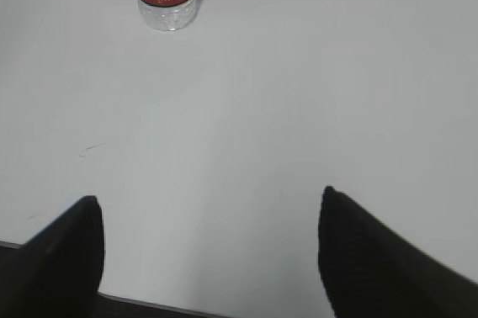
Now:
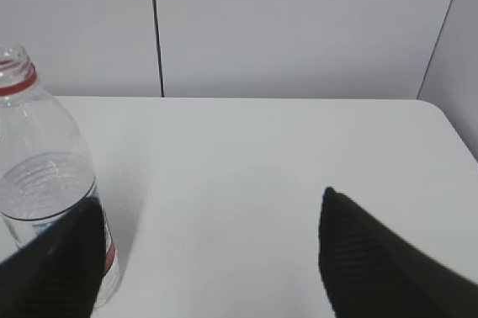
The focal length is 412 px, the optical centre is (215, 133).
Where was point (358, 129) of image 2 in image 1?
out of view
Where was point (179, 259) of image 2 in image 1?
[239, 9]
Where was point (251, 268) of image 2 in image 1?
[293, 21]
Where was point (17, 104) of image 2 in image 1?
out of view
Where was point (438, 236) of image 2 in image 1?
[447, 18]
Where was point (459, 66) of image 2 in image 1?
out of view
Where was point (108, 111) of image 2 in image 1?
out of view
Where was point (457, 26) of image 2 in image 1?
out of view
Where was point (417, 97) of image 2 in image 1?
out of view
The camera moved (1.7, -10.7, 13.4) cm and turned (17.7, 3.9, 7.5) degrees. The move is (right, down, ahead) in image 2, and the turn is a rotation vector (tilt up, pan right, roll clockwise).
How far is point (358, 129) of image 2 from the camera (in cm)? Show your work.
Match in image 1: out of view, so can't triangulate
Estimated depth ~ 52.7 cm
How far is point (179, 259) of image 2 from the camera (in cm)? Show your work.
Match in image 1: (239, 9)
Lens distortion: small
With the camera's turn undone = (239, 9) rotated by (-17.7, -3.9, -7.5) degrees = (203, 139)
Disparity in y = 139 - 259 = -120 px
Pixels from centre = 139 - 133 = 6 px
Depth = (focal length * move down - pixels from centre * move ahead) / disparity = (412 * (-10.7) - 6 * 13.4) / (-120) = (-4408.4 - 80.4) / (-120) = -4488.8 / (-120) = 37.4 cm
